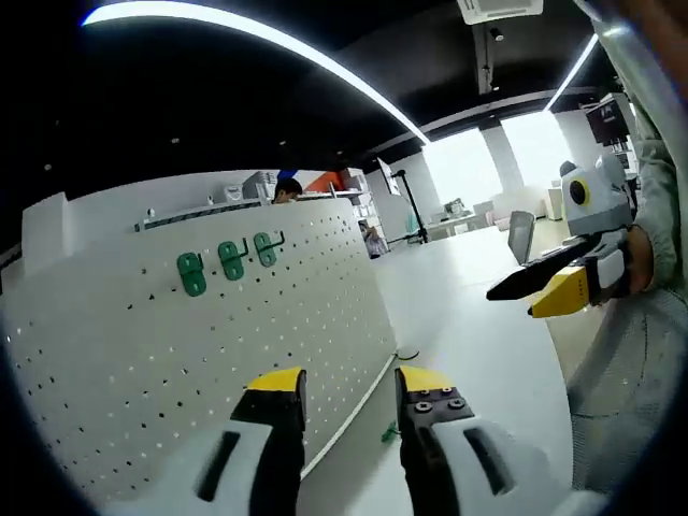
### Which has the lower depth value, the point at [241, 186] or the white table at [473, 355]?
white table at [473, 355]

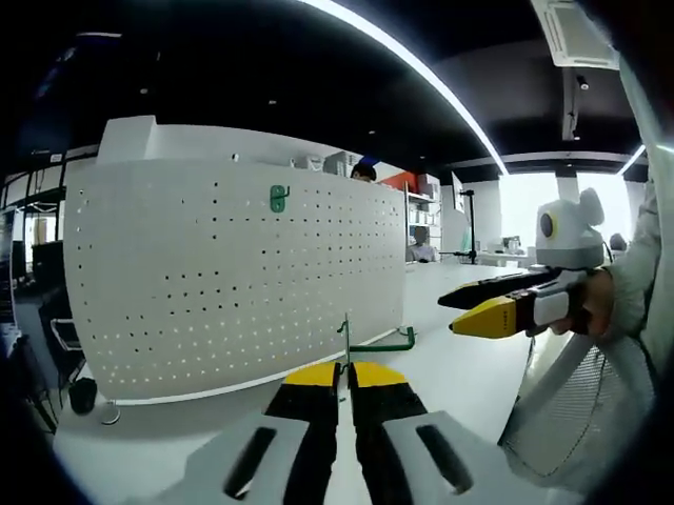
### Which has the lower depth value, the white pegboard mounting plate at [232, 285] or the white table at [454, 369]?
white pegboard mounting plate

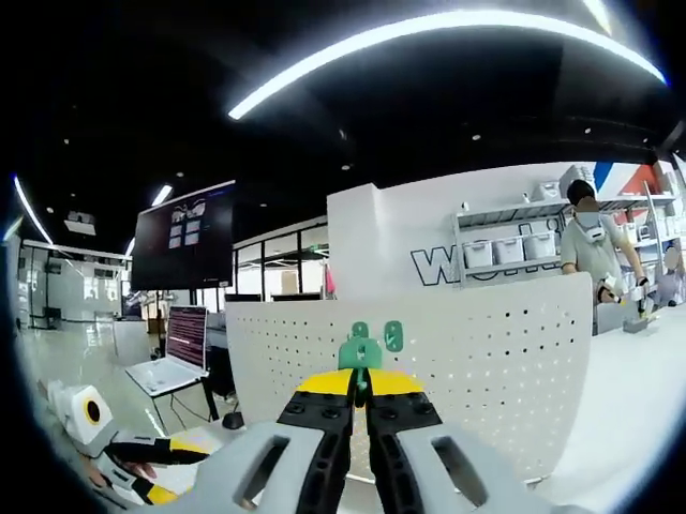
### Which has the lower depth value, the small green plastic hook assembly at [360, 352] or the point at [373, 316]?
small green plastic hook assembly at [360, 352]

